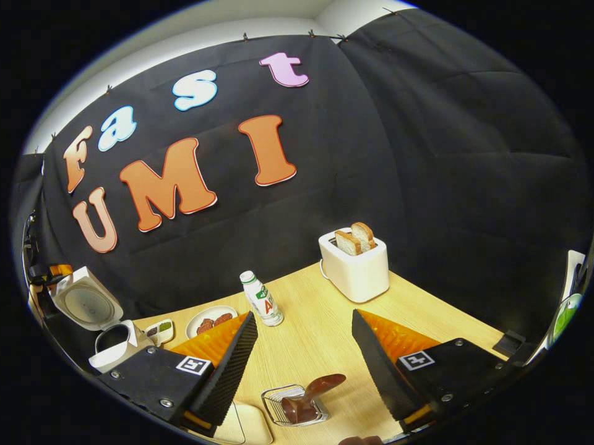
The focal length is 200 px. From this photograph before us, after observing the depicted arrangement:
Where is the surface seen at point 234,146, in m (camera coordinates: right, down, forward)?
(-0.237, -0.324, 0.666)

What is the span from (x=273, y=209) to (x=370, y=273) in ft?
1.537

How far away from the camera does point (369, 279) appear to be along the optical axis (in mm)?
427

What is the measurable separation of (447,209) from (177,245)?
3.533 ft

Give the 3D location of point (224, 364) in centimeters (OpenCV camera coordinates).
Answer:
(-3.7, 8.0, 6.9)

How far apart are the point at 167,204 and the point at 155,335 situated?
23.36 inches

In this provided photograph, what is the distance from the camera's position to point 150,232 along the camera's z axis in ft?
2.101

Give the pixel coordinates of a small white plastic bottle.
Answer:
[262, 300]

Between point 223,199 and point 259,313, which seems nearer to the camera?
point 259,313

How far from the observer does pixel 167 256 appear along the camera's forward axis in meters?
0.682

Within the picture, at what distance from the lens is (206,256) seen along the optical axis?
729mm

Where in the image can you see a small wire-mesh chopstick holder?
(295, 405)

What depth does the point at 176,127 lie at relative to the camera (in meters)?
0.581

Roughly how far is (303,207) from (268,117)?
1.443 feet

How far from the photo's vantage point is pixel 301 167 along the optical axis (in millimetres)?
751

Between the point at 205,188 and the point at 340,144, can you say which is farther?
the point at 340,144

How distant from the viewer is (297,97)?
0.674 metres

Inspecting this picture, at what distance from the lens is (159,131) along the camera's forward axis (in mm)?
562

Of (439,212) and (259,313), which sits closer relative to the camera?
(259,313)
